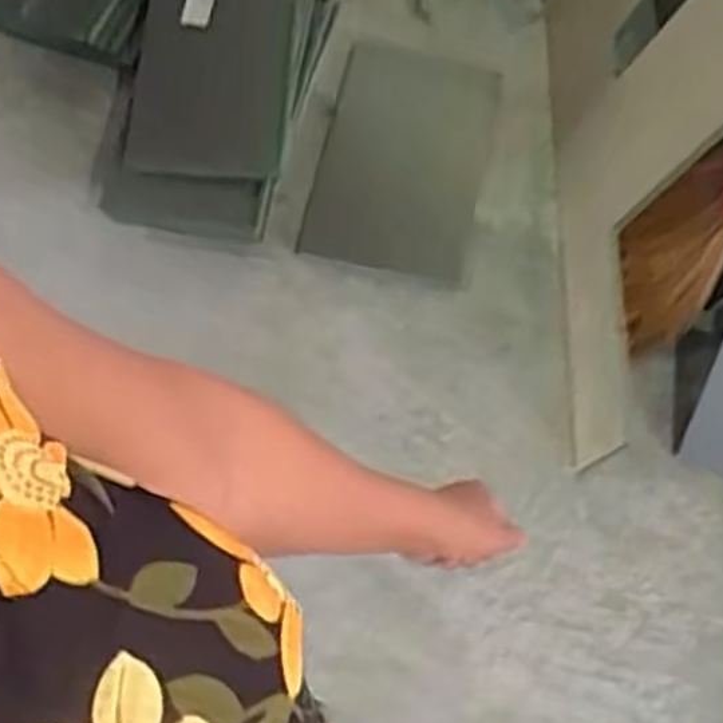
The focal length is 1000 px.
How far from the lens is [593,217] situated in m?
1.514

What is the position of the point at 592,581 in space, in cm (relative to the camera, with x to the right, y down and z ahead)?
(31.8, 30.2, 132.9)

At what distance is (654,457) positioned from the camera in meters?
1.391

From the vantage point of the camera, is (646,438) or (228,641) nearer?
(228,641)

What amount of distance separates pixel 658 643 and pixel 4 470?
1.197 meters

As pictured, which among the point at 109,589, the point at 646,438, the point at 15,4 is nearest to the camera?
the point at 109,589

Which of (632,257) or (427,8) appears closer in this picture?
(632,257)

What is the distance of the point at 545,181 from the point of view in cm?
156.6

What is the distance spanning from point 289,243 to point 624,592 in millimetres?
712

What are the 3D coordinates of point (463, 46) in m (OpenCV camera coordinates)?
(0.165, -0.484, 1.636)

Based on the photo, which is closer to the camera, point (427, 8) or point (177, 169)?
point (177, 169)

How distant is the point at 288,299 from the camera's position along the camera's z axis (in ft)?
4.898

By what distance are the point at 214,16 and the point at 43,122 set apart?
286mm

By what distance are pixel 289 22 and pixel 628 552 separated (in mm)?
925

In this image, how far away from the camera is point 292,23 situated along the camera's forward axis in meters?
1.590

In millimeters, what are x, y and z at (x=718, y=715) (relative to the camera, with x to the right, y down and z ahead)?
(480, 475, 1256)

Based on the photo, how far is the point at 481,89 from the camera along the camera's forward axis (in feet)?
5.307

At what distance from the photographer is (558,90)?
1.597 metres

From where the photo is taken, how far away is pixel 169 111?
1531 millimetres

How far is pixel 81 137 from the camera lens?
154.6 centimetres

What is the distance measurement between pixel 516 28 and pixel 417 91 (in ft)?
0.651

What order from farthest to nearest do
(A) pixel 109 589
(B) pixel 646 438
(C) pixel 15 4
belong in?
(C) pixel 15 4 → (B) pixel 646 438 → (A) pixel 109 589

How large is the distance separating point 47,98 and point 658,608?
1.123 meters
